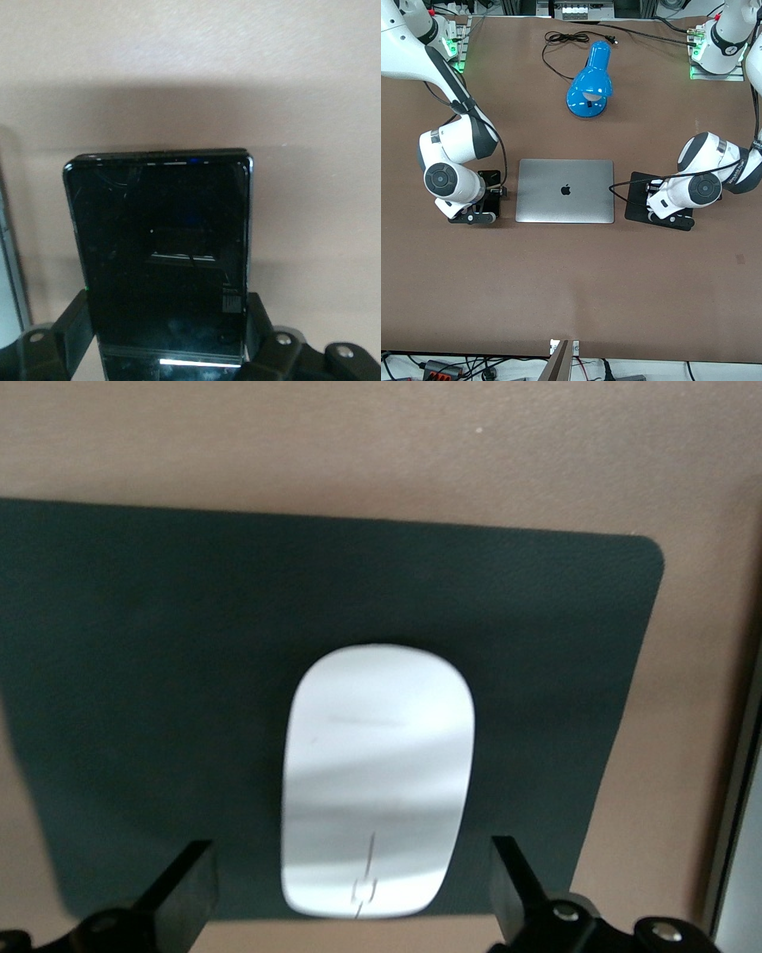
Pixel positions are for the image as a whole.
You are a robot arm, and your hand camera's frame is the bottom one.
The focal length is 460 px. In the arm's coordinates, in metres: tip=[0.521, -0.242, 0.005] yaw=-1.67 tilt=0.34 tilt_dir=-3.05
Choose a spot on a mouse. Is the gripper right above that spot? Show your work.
Mouse: at (378, 781)
Spot straight below the gripper: (355, 846)
Gap right in the image ≈ 0.009 m
Gap up in the image ≈ 0.033 m
Image right, in the arm's axes = (cos(yaw), sin(yaw)) = (cos(-1.67), sin(-1.67)) = (-0.099, -0.995)
Image up, in the arm's axes = (-sin(yaw), cos(yaw)) = (0.995, -0.099)
Move = gap right × image right + gap up × image up = 0.009 × (-0.099, -0.995) + 0.033 × (0.995, -0.099) = (0.032, -0.012) m
Target = tip + move = (0.521, -0.242) + (0.032, -0.012) = (0.553, -0.254) m
Length of the move = √(0.032² + (-0.012)²) = 0.034 m
Lined up (within 0.02 m)? 0.034 ≥ 0.02, so no
